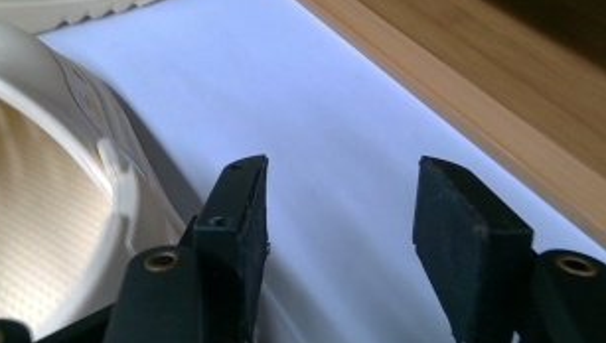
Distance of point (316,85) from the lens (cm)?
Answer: around 22.7 centimeters
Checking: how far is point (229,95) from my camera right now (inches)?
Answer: around 9.1 inches
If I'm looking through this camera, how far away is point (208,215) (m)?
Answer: around 0.076 meters
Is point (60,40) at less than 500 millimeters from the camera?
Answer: yep
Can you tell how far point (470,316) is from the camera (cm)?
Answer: around 7.6 centimeters
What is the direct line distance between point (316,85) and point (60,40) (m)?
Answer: around 0.174 meters
